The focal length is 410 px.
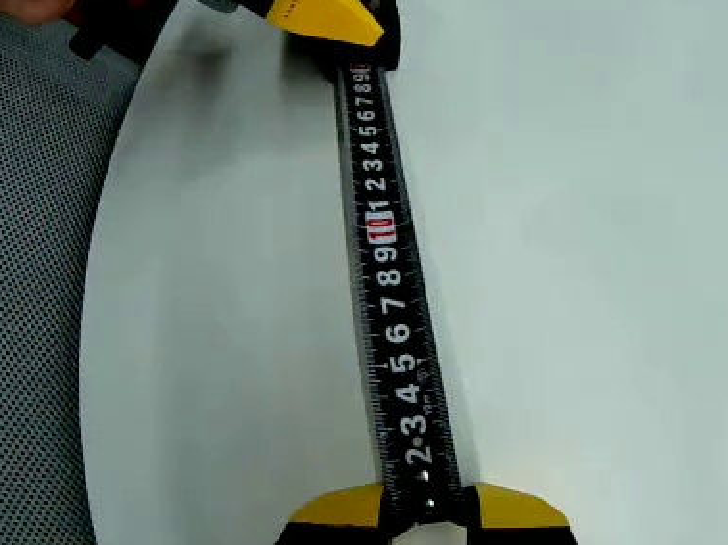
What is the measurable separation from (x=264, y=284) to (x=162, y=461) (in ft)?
0.293

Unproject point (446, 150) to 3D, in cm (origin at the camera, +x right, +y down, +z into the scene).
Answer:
(3.5, -5.4, 16.9)

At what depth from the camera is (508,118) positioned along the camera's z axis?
170 millimetres

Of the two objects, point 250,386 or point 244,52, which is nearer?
point 250,386

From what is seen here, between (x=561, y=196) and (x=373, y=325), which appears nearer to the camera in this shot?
(x=373, y=325)

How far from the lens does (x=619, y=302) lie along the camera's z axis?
13.1cm

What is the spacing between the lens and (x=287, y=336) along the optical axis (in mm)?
153

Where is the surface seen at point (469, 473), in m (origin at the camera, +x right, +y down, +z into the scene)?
(0.034, 0.068, 0.122)

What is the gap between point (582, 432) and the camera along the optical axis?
11.8 centimetres

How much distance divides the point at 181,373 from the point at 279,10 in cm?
16.0

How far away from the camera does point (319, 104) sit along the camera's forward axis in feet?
0.639

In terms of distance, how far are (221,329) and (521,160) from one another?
14.5cm

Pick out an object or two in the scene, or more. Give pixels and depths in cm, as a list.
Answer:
- blade (387, 256): 13.2 cm

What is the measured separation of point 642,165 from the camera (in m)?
0.149

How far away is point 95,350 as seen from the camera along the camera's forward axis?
17.1 centimetres

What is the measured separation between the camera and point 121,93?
0.257 m

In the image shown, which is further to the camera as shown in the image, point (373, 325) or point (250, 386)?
point (250, 386)

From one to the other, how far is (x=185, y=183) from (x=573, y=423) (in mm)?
207
